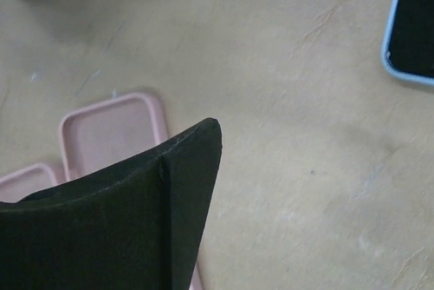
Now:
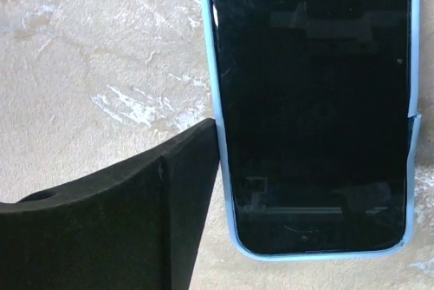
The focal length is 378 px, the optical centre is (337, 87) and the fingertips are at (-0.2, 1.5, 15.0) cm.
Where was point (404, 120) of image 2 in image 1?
out of view
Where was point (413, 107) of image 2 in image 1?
out of view
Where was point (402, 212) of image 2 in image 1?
out of view
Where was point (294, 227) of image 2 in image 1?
[428, 55]
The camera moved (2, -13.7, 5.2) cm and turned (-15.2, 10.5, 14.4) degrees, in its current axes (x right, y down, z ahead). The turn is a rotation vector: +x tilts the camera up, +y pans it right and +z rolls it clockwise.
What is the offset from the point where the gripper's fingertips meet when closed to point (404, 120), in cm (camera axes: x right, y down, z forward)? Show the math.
Same point in image 1: out of view, so can't triangulate
Depth by eye ≈ 14.6 cm
Right of the camera = (x - centre x) * depth / focal length = (404 - 337) * 14.6 / 378 = 2.6 cm
Down from the camera = (y - centre y) * depth / focal length = (120 - 87) * 14.6 / 378 = 1.3 cm
From the fingertips = (right, down, depth) - fingertips = (2.6, 1.3, 14.6) - (-0.2, 1.5, 15.0) = (2.8, -0.2, -0.4) cm
Would the fingertips close on that exact spot? maybe
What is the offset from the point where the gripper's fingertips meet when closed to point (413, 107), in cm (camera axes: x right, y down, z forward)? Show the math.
Same point in image 1: out of view, so can't triangulate
Depth by eye ≈ 14.5 cm
Right of the camera = (x - centre x) * depth / focal length = (413 - 337) * 14.5 / 378 = 2.9 cm
Down from the camera = (y - centre y) * depth / focal length = (107 - 87) * 14.5 / 378 = 0.8 cm
From the fingertips = (right, down, depth) - fingertips = (2.9, 0.8, 14.5) - (-0.2, 1.5, 15.0) = (3.1, -0.7, -0.5) cm
Would the fingertips close on that exact spot? maybe
